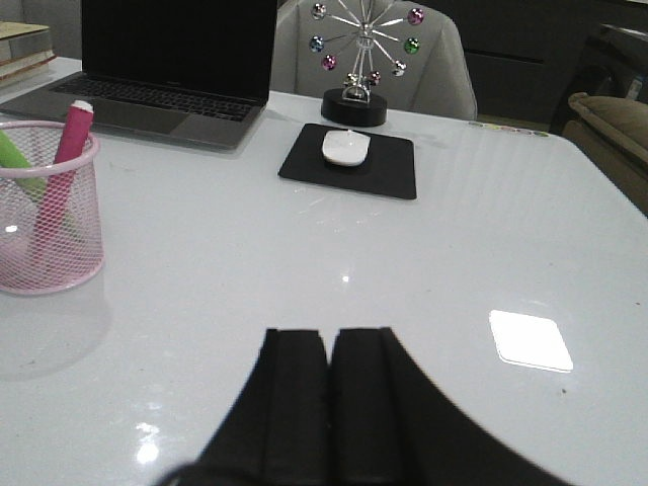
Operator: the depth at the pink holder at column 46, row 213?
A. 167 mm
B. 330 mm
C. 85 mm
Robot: B
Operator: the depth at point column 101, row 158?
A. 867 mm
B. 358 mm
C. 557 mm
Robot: C
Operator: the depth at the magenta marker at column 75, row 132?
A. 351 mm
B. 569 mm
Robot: A
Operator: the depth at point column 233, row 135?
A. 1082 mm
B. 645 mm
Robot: B
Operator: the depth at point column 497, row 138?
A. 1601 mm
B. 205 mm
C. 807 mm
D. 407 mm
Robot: C
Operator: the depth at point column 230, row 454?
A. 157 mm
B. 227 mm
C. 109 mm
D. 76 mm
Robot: D
